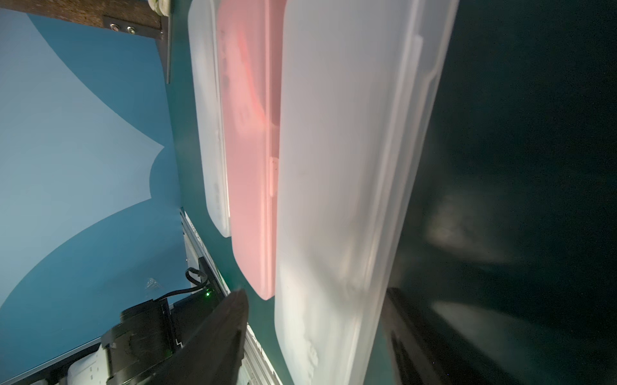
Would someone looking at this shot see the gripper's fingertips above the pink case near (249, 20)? No.
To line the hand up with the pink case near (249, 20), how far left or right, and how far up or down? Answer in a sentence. It needs 4.1 cm left and 11.0 cm up.
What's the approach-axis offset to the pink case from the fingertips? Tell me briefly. About 9.3 cm, forward only.
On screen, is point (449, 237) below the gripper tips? No.
